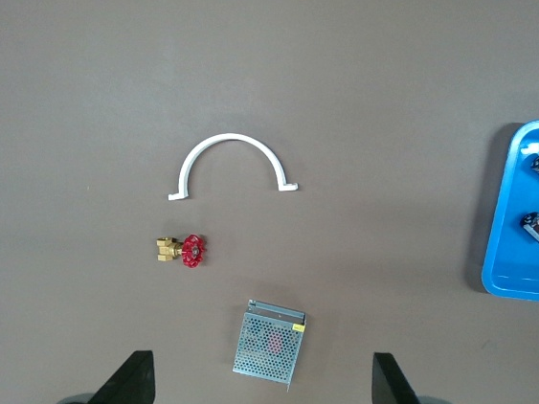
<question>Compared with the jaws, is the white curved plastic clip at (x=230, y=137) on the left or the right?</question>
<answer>left</answer>
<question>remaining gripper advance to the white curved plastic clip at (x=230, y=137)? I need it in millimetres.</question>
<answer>404 mm</answer>
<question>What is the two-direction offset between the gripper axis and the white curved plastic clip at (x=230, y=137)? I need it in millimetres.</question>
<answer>left 74 mm, up 170 mm</answer>
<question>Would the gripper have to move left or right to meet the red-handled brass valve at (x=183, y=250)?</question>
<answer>left</answer>
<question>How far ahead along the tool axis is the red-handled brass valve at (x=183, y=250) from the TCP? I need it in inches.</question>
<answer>16 in</answer>
